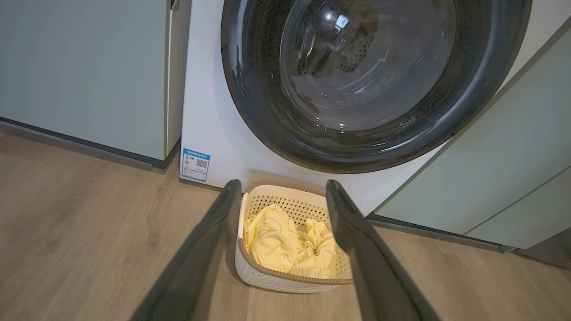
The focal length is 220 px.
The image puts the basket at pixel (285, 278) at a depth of 41.1 cm.
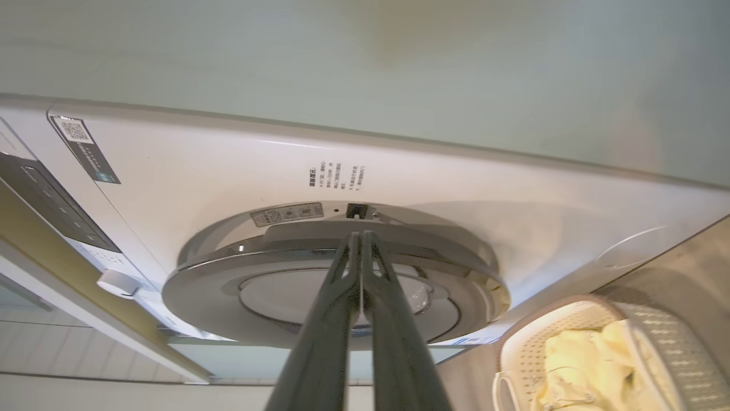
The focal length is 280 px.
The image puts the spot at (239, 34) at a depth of 15.5 cm.
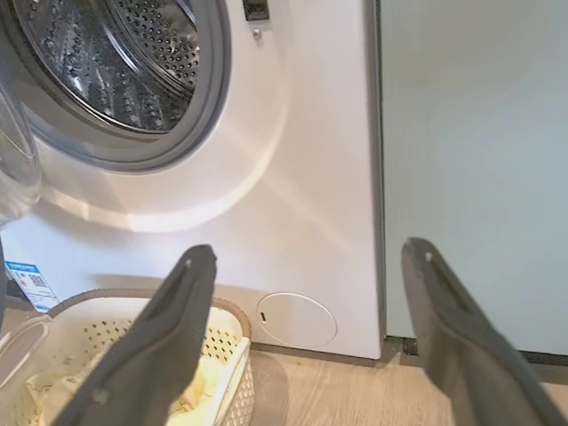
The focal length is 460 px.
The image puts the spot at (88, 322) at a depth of 63.6 cm.
